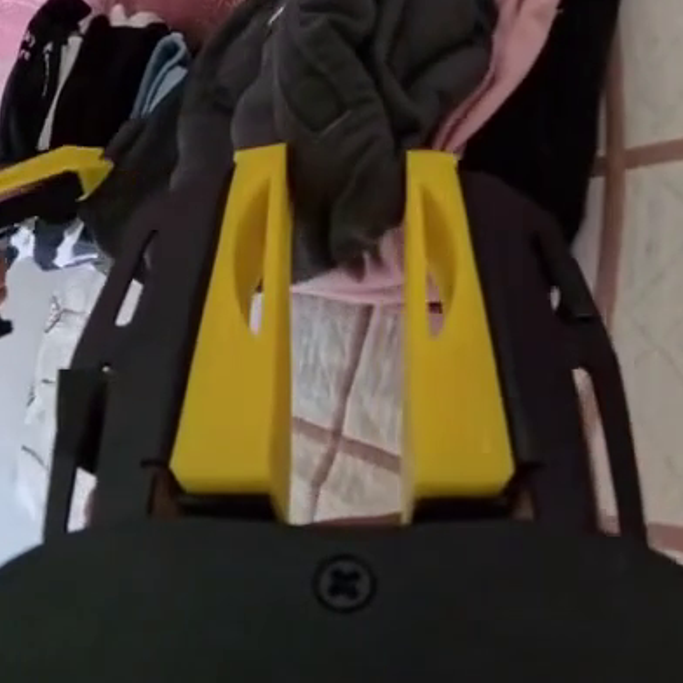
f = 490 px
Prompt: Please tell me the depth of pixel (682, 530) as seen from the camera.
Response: That's 9.0 inches.

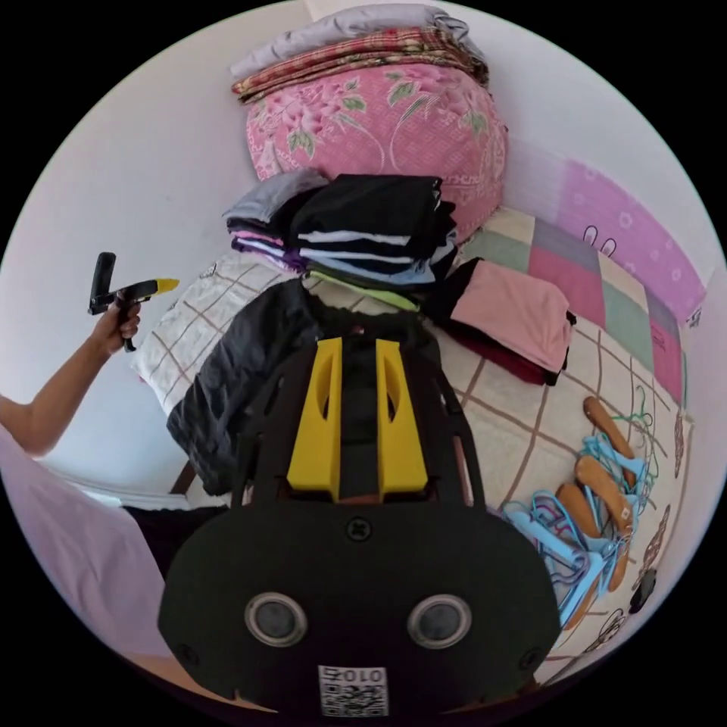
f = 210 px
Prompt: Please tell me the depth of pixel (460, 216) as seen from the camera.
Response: That's 24.5 inches.

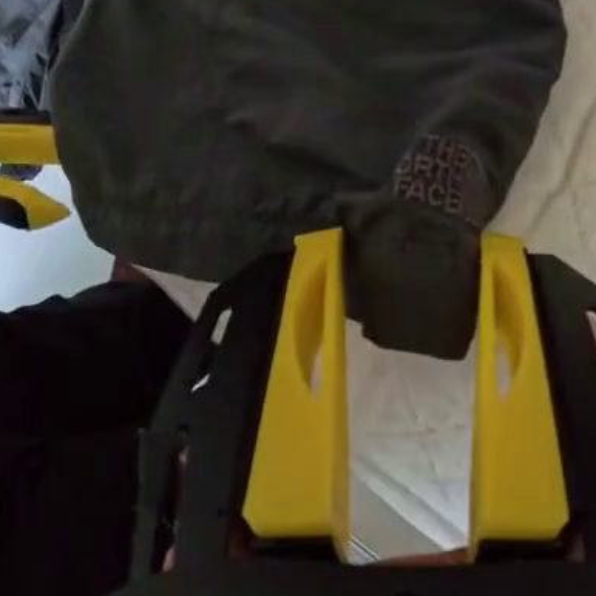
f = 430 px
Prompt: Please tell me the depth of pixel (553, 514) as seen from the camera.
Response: That's 2.1 inches.

